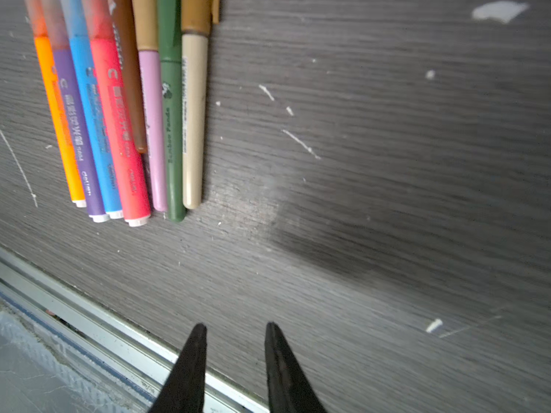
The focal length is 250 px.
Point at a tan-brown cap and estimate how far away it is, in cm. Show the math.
Pixel: (200, 5)
Edge pixels: (181, 2), (218, 3)
Size in the image = √((218 − 181)² + (3 − 2)²) = 37 px
True size ≈ 1.6 cm
Depth = focal length × true size ÷ size in the image = 250 × 1.6 ÷ 37 = 10.8 cm
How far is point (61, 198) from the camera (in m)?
0.198
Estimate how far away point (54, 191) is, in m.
0.199
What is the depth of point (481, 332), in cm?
10.4
